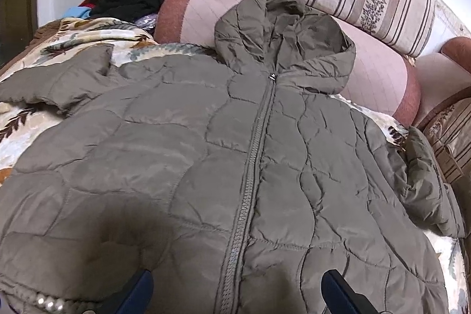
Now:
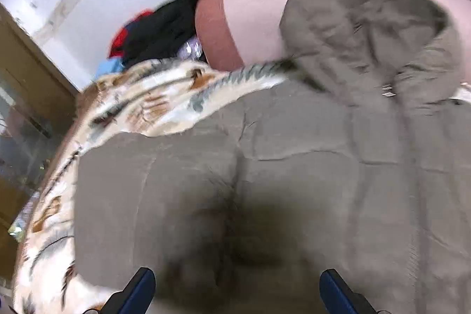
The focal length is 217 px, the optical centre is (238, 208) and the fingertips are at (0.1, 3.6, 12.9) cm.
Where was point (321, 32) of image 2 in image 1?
[240, 30]
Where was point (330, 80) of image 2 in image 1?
[231, 57]
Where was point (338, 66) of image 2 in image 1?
[240, 51]
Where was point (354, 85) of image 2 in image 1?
[245, 62]
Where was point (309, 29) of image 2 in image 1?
[233, 26]
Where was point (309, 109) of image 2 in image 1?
[209, 68]
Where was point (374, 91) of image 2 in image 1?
[260, 71]
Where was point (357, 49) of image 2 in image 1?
[261, 46]
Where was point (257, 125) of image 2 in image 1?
[172, 68]
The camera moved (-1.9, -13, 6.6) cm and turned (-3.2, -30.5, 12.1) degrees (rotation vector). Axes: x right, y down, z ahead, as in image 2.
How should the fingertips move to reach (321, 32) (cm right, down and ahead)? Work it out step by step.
Same point in image 1: (240, 30)
Lens distortion: too large to triangulate
Estimated depth ≈ 17.2 cm
Right of the camera ≈ 9.6 cm
Down from the camera ≈ -20.2 cm
Offset = (right, down, depth) − fingertips = (9.6, -20.2, 17.2) − (0.1, 3.6, 12.9) = (9.5, -23.8, 4.3) cm
Between the fingers? no
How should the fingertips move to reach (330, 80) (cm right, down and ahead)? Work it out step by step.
Same point in image 1: (231, 57)
Lens distortion: too large to triangulate
Estimated depth ≈ 19.0 cm
Right of the camera ≈ 10.1 cm
Down from the camera ≈ -14.0 cm
Offset = (right, down, depth) − fingertips = (10.1, -14.0, 19.0) − (0.1, 3.6, 12.9) = (10.0, -17.6, 6.1) cm
Between the fingers? no
